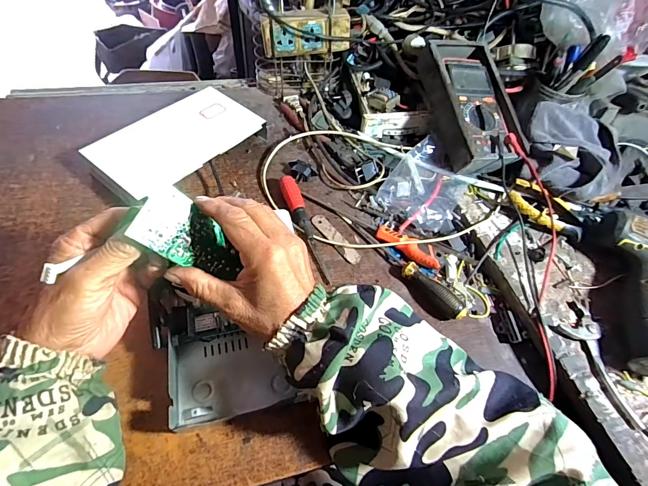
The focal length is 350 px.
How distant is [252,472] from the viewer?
32.3cm

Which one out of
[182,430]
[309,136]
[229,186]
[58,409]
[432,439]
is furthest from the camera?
[309,136]

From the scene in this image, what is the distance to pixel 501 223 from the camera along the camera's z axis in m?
0.49

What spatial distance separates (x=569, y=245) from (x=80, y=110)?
766 millimetres

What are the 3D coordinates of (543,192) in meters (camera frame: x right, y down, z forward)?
(0.300, -0.069, 0.476)

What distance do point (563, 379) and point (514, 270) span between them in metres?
0.13

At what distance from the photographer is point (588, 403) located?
360 millimetres

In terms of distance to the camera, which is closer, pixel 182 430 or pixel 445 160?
pixel 182 430

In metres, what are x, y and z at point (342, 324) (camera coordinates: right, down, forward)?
(0.015, 0.063, 0.275)

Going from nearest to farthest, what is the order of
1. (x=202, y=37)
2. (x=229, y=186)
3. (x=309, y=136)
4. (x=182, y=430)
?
(x=182, y=430) < (x=229, y=186) < (x=309, y=136) < (x=202, y=37)

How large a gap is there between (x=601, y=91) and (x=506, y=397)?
1.825 feet

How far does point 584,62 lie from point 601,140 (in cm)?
12.7

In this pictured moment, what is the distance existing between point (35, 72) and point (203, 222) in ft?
8.54

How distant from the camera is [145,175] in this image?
46.0 cm

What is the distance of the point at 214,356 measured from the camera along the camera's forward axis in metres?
0.38

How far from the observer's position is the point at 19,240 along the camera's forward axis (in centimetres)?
42.6

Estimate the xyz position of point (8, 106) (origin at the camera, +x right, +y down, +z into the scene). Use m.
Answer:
(-0.490, -0.214, 0.557)

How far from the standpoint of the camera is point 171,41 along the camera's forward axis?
5.484 feet

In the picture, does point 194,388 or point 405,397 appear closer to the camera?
point 405,397

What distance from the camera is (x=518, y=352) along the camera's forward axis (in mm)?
417

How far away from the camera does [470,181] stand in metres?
0.52

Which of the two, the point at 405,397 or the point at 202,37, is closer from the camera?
the point at 405,397

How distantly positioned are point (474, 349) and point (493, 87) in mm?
408
